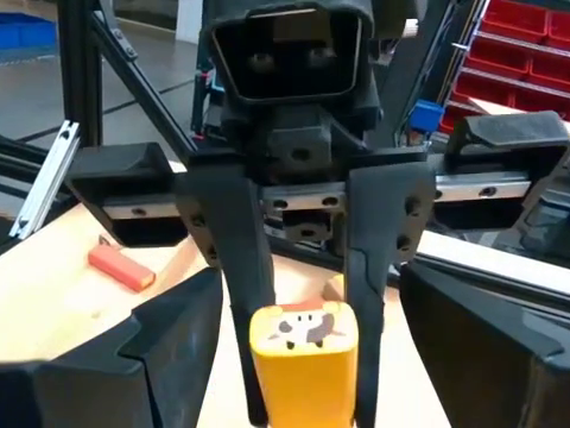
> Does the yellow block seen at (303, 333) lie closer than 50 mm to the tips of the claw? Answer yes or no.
yes
